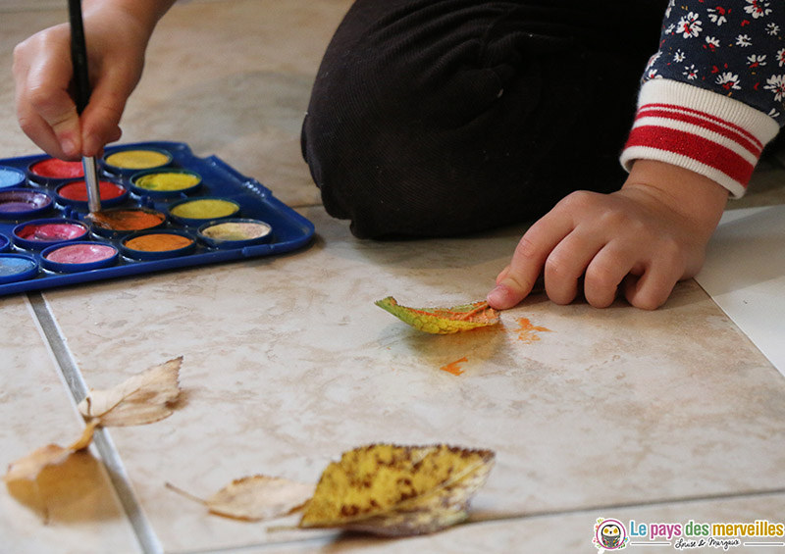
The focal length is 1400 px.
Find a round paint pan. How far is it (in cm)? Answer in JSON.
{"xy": [125, 221], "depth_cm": 64.6}
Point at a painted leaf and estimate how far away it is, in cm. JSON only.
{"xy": [397, 489], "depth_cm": 45.5}
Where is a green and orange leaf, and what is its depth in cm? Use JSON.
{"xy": [443, 316], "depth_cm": 55.9}
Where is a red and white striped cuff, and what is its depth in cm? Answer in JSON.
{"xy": [698, 133], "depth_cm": 57.9}
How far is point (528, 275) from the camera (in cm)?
58.1
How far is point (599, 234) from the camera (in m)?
0.565
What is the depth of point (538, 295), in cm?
59.6
